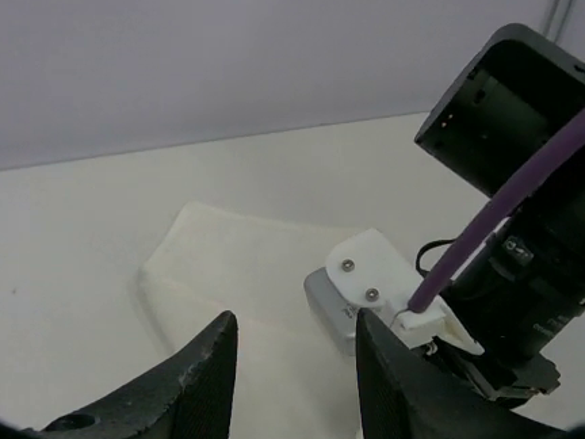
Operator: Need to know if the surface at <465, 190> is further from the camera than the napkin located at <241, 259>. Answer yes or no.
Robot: yes
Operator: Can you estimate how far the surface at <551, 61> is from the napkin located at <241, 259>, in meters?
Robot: 0.314 meters
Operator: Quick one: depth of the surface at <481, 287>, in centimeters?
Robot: 26.0 centimeters
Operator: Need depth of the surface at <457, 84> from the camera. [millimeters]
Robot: 246 millimeters
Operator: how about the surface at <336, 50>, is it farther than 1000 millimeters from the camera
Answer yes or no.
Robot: no
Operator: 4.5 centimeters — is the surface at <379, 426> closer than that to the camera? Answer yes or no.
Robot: no
